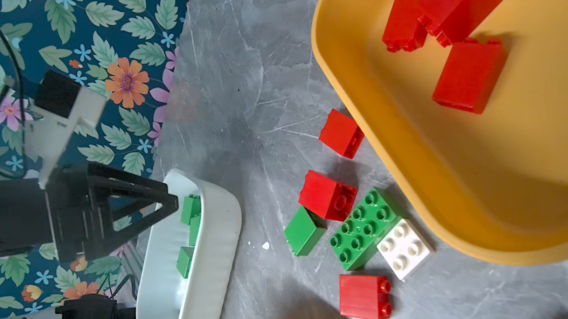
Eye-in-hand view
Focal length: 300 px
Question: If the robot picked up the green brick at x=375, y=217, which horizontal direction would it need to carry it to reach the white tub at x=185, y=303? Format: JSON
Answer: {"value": "left"}

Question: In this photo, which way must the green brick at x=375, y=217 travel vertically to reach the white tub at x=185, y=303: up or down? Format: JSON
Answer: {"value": "down"}

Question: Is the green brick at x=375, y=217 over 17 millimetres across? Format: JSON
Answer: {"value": true}

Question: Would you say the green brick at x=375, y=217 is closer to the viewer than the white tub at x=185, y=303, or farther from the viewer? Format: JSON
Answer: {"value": "closer"}

